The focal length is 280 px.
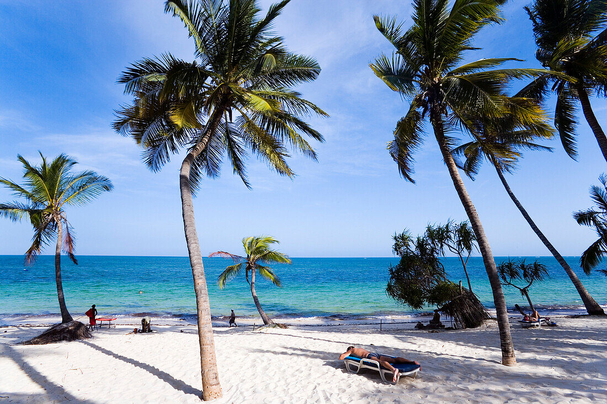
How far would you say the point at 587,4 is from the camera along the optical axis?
8.74 meters

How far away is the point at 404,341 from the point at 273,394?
21.3 ft

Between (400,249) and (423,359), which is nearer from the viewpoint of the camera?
(423,359)

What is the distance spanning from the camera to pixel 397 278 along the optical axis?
14531 mm

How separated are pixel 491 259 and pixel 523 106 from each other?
3785 millimetres

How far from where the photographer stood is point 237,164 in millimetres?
9234

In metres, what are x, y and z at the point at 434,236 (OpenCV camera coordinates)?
(6.56, 1.75, 14.12)

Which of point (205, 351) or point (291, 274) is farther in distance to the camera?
point (291, 274)

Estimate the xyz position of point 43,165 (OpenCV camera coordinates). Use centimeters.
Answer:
(-1195, -168, 1295)

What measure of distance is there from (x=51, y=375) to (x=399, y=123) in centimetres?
1113

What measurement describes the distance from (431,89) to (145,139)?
7705 millimetres

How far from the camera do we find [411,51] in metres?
7.90

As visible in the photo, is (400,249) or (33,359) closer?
(33,359)

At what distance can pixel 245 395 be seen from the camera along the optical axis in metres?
5.25

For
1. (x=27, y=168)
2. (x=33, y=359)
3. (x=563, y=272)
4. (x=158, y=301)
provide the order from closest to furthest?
(x=33, y=359) → (x=27, y=168) → (x=158, y=301) → (x=563, y=272)

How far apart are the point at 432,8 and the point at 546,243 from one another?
13116 millimetres

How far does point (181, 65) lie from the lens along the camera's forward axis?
618cm

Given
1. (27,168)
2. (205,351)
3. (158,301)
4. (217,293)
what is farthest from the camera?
(217,293)

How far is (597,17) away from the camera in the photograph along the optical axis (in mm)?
8859

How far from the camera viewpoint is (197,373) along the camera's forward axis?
255 inches

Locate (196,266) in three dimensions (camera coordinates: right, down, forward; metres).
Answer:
(-2.07, 1.25, 5.46)

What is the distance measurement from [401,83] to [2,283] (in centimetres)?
6596

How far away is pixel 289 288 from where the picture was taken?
46188 mm
